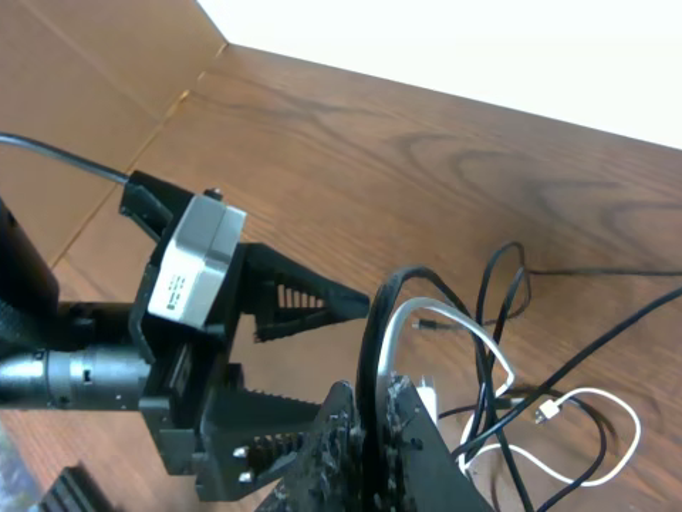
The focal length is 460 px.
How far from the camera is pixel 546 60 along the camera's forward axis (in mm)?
509

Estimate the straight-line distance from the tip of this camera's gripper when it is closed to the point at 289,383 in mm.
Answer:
513

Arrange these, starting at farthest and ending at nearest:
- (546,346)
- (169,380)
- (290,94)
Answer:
(290,94) > (546,346) > (169,380)

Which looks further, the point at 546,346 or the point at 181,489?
the point at 181,489

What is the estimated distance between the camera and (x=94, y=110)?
0.848m

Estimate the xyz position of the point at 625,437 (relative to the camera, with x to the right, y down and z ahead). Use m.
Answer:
(0.267, 0.170, 0.418)

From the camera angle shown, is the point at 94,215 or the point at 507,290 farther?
the point at 94,215

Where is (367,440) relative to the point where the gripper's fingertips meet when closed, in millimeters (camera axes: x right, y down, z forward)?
(0, -5, -21)

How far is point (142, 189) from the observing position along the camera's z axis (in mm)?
224

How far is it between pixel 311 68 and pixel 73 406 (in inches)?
28.31

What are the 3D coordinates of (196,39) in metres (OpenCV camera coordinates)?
(-0.285, -0.430, 0.921)

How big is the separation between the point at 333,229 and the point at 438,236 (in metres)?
0.153

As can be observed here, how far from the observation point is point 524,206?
0.551 m

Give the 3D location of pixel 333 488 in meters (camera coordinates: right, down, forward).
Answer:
(-0.001, 0.031, 0.061)

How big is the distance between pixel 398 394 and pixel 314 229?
592 mm

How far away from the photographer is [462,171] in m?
0.607

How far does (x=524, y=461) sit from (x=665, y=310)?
0.206 metres

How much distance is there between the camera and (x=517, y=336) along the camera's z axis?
494 mm

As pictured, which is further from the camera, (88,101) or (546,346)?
(88,101)

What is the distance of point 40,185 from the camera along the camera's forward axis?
2.738ft

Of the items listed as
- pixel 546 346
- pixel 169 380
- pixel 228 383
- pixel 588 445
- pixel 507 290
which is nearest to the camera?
pixel 169 380

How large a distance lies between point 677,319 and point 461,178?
0.955 feet

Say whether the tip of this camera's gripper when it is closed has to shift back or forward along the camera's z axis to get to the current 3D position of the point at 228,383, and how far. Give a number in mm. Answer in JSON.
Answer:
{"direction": "forward", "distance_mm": 156}

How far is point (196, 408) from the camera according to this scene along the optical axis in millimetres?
213

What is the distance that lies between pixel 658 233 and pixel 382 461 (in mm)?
530

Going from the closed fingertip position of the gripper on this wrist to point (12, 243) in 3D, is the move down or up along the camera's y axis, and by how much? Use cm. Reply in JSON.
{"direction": "up", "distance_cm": 3.9}

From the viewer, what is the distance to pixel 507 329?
50.2 cm
